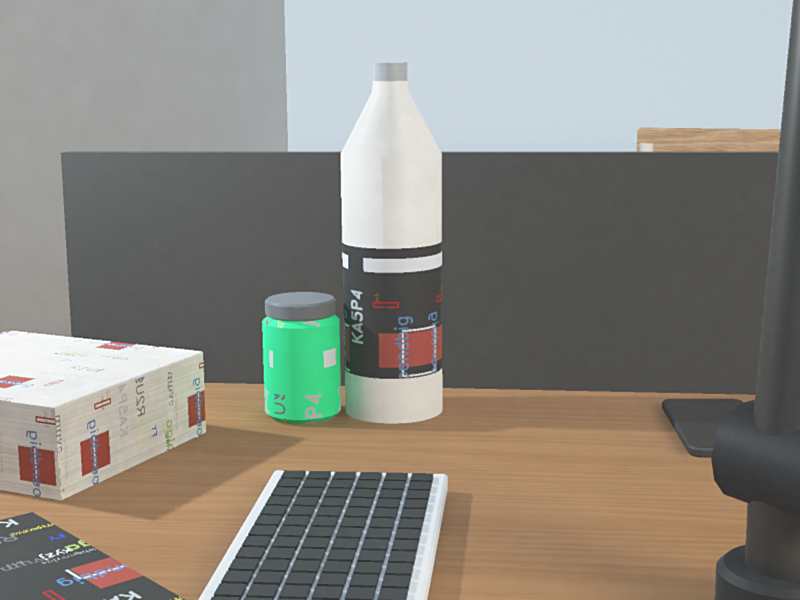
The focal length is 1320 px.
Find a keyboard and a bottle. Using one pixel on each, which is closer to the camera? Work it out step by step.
Keyboard: pixel (336, 538), depth ≈ 84.2 cm
Bottle: pixel (392, 257), depth ≈ 112.8 cm
Depths: 84.2 < 112.8
Answer: keyboard
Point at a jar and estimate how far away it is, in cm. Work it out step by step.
Position in the image: (301, 358)
Edge pixels: (300, 292), (302, 424)
Size in pixels = √((302 - 300)² + (424 - 292)²) = 132 px
Actual size ≈ 11.6 cm
Depth = focal length · actual size / size in pixels = 1320 · 11.6 / 132 = 116.0 cm
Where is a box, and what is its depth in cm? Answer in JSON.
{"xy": [90, 409], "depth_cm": 98.8}
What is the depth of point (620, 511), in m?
0.934
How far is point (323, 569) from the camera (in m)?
0.792
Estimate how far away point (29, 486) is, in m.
0.976
